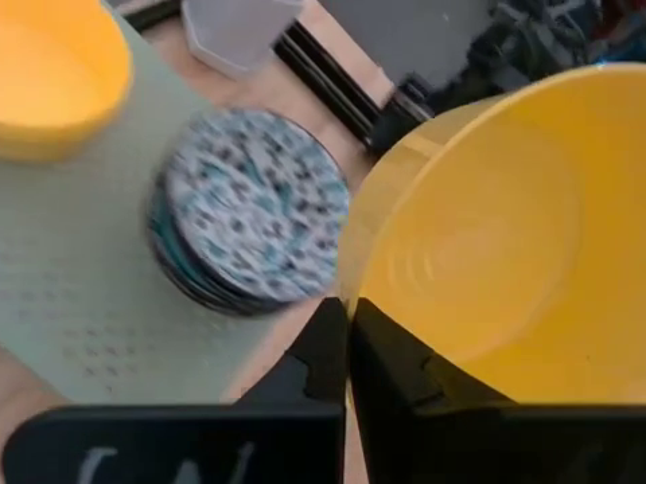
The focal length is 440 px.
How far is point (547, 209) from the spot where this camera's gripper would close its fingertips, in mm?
89

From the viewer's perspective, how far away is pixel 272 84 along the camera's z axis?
640 millimetres

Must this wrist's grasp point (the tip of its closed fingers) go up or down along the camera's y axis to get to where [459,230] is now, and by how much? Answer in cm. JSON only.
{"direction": "up", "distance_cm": 2.4}

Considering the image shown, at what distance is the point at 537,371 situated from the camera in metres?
0.157

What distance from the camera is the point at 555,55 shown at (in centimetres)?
45.9

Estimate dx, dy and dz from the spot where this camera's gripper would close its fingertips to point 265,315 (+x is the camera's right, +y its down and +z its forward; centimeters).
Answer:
(-4.0, 2.3, 14.6)

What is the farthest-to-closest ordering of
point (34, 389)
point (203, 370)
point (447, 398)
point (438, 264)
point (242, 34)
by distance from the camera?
1. point (242, 34)
2. point (34, 389)
3. point (203, 370)
4. point (438, 264)
5. point (447, 398)

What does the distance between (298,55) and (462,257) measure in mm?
611

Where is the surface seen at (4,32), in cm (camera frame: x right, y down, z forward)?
(-20.8, -13.7, 27.6)

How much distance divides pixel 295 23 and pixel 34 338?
24.81 inches

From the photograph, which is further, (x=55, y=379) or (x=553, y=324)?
(x=55, y=379)

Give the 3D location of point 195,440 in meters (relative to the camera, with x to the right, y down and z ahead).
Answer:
(-0.010, 0.016, 0.034)

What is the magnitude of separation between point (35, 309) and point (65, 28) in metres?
0.189

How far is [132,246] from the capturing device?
287 millimetres

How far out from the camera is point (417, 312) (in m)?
0.152

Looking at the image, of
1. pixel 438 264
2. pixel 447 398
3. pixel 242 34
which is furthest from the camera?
pixel 242 34

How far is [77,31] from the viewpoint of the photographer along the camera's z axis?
0.945ft

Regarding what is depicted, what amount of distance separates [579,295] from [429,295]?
0.057 m

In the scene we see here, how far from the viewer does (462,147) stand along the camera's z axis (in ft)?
0.424

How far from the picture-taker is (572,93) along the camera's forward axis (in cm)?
11.8

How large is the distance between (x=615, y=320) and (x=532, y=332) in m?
0.027

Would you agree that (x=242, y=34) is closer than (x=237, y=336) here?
No

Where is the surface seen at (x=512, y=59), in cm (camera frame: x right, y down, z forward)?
(20.5, -19.8, 47.8)

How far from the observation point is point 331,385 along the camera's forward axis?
0.064 metres

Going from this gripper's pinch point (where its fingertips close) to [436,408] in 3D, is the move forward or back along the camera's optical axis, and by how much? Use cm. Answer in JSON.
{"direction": "back", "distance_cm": 5.1}

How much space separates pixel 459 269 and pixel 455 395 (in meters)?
0.097

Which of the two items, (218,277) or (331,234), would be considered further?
(331,234)
